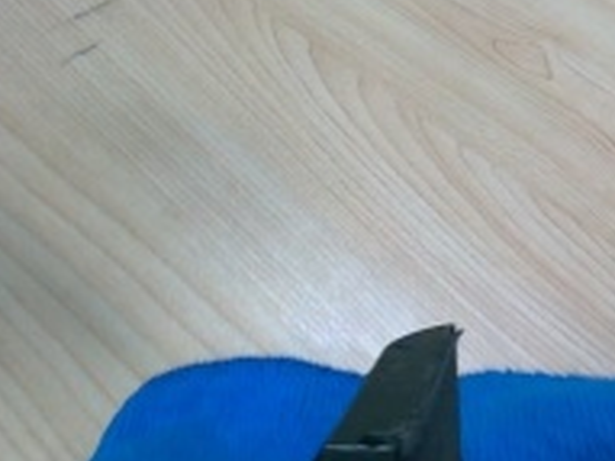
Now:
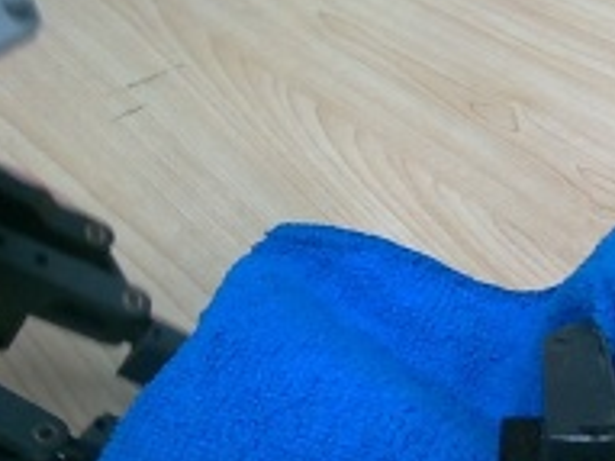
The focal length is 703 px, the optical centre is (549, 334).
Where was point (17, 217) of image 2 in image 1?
moved
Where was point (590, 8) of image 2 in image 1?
out of view
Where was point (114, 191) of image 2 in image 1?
[75, 160]
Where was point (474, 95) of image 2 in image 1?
[496, 30]
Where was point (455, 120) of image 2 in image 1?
[476, 64]
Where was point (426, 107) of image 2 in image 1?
[441, 47]
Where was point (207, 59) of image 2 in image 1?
out of view
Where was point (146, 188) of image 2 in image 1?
[114, 155]
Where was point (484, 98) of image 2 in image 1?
[508, 34]
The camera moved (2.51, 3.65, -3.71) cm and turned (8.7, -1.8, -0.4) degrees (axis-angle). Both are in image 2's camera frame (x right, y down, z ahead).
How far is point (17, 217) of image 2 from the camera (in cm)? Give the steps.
Same point in image 1: it moved, so can't triangulate
Depth ≈ 18.9 cm
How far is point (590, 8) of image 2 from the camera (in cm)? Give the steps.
Same point in image 1: out of view, so can't triangulate
Depth ≈ 39.5 cm
